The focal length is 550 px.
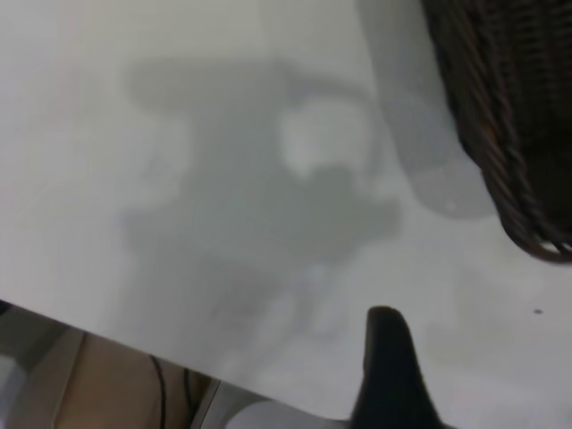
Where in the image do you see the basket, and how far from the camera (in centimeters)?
[509, 125], 22.9 centimeters

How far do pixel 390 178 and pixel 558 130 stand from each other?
3.94 inches

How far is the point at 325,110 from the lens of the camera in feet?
1.028

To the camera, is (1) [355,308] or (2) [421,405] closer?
(2) [421,405]

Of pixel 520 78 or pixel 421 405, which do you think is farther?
pixel 520 78

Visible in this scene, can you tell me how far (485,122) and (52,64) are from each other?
0.728 feet

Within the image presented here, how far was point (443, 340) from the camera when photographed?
34.3 centimetres

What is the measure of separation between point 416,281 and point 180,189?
0.151 meters

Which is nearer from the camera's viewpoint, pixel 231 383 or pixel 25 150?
pixel 25 150

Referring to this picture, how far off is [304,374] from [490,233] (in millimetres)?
143

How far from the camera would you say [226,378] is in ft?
1.089

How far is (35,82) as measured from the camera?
29.5 cm

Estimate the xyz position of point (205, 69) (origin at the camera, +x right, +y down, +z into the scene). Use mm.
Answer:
(-48, -84, 303)

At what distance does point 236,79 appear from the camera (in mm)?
305

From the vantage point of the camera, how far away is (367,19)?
0.308 meters

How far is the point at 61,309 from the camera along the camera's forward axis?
315 mm

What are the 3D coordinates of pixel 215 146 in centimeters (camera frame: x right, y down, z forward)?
(-4.3, -4.2, 31.0)

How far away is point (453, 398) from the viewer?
35.0cm
